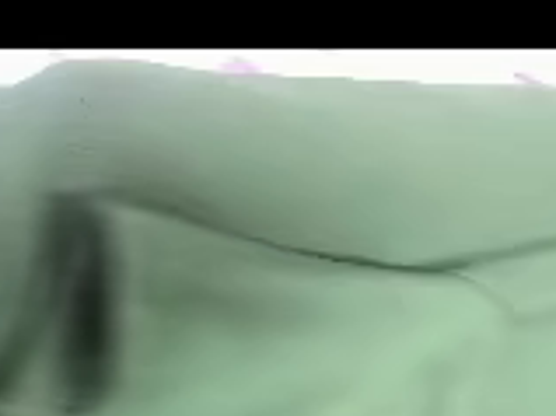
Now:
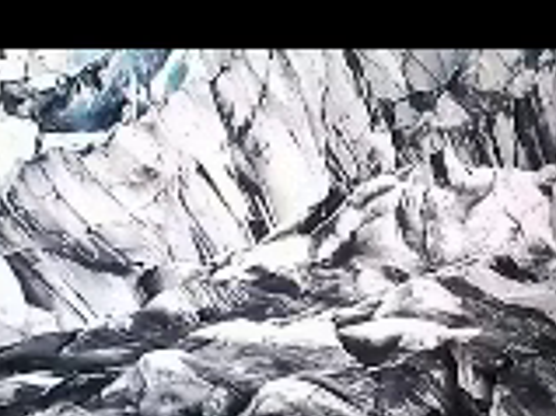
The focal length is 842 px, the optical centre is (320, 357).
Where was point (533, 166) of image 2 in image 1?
out of view
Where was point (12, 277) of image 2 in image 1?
out of view
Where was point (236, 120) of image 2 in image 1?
out of view
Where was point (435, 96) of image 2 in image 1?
out of view
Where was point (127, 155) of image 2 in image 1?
out of view
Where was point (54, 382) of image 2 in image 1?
out of view
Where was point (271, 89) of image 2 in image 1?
out of view
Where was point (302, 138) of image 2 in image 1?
out of view
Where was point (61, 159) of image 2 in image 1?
out of view
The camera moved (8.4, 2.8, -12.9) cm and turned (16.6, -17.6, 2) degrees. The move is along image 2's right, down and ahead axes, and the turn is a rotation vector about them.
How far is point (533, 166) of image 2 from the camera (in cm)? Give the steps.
Same point in image 1: out of view, so can't triangulate
Depth: about 49.0 cm
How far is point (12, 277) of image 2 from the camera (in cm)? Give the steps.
Same point in image 1: out of view, so can't triangulate
Depth: about 40.2 cm
